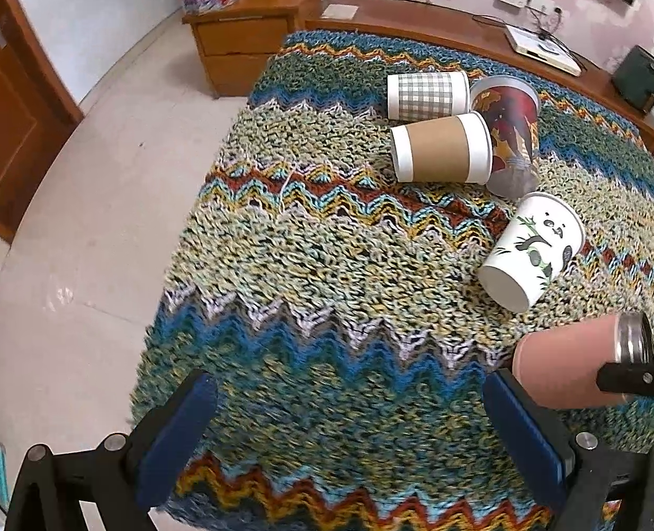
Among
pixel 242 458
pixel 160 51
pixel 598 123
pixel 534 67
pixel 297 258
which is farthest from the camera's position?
pixel 160 51

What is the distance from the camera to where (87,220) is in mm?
1130

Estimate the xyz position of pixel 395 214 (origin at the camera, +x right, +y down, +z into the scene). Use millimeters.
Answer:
(61, -46, 285)

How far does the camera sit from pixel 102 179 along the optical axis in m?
1.211

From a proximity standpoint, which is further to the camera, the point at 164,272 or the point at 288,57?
the point at 164,272

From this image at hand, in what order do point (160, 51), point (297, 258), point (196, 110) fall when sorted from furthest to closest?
1. point (160, 51)
2. point (196, 110)
3. point (297, 258)

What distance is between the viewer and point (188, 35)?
5.677 ft

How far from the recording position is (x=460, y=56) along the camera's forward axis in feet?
1.328

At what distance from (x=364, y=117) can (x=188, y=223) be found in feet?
0.728

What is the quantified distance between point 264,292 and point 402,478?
0.607 feet

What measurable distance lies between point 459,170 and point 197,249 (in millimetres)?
245

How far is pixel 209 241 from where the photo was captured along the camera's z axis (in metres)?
0.287

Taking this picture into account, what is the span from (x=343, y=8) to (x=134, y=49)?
1.608 m

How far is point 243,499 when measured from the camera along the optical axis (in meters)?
0.199

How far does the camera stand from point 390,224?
0.285 meters

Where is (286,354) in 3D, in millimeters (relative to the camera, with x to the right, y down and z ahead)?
(-32, 69, 245)

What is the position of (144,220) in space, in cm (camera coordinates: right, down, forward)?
(-69.7, -17.7, 109.8)

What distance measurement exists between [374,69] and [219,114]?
3.744ft

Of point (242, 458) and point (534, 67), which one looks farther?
point (534, 67)

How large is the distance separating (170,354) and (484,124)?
0.332m

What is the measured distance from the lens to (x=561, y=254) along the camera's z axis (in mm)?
205

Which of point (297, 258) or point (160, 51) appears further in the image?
point (160, 51)

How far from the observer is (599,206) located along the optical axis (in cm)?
28.9
